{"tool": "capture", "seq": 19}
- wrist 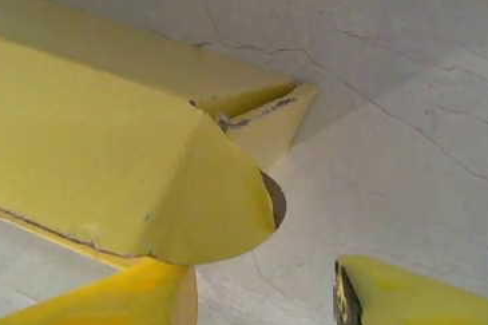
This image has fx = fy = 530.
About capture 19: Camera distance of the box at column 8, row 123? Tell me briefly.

That's 96 mm.

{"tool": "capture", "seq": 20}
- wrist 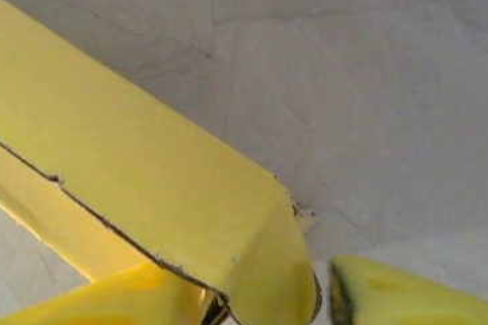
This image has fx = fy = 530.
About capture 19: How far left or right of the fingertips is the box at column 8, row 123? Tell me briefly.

It's 47 mm to the left.

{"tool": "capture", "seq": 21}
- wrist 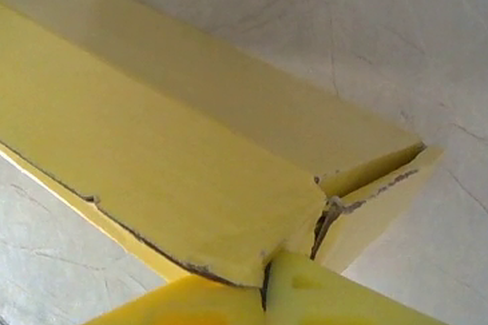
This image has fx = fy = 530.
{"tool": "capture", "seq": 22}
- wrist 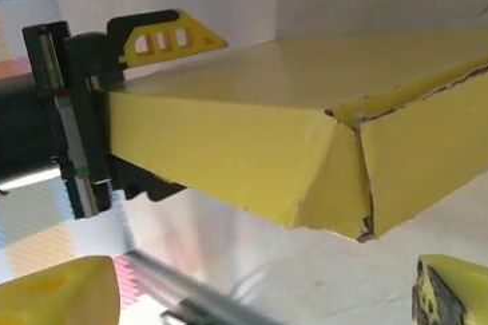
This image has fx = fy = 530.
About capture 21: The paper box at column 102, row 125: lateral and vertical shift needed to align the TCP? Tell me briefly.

I'd say 33 mm to the left and 17 mm up.

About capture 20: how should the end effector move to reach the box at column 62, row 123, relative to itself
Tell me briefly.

Approximately 37 mm to the left, 23 mm up and 16 mm forward.

